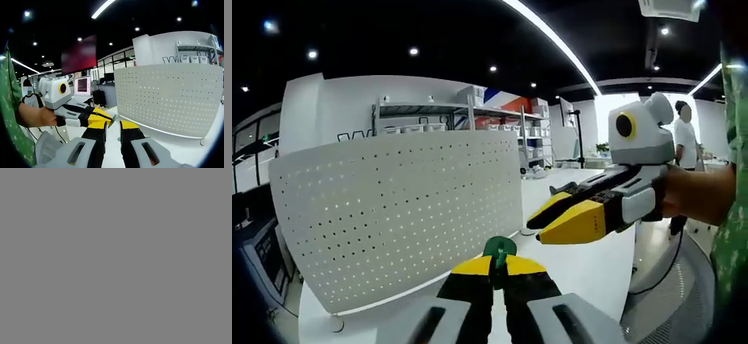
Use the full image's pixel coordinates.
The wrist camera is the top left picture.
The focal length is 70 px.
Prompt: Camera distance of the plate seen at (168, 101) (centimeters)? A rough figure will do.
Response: 27cm

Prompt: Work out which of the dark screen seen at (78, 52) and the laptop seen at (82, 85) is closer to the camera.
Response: the dark screen

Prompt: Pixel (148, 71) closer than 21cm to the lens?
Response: no

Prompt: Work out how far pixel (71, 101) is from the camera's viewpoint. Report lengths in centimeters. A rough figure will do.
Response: 18cm

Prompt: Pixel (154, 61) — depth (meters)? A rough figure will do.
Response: 2.27m

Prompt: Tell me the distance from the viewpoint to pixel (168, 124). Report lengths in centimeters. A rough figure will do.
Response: 27cm

